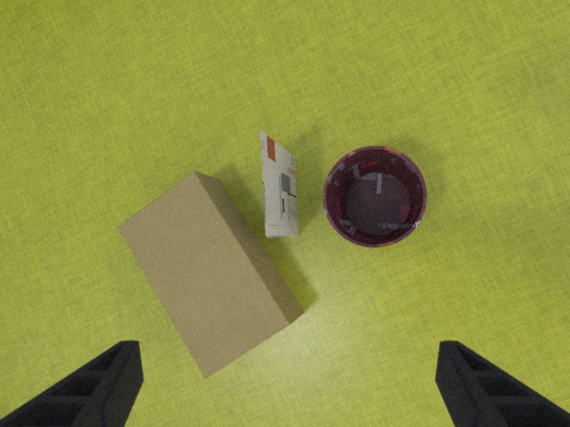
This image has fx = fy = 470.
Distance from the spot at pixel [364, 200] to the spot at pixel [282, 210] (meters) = 0.074
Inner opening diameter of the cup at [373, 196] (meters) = 0.062
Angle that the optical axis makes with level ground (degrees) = 76
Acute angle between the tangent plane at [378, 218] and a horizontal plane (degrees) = 0
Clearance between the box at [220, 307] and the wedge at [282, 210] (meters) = 0.007
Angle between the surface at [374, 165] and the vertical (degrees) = 10
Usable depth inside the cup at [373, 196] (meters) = 0.066
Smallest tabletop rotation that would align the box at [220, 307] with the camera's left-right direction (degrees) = 56
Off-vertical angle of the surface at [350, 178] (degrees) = 11
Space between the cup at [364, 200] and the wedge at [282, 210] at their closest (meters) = 0.032
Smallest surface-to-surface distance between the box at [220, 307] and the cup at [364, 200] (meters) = 0.063
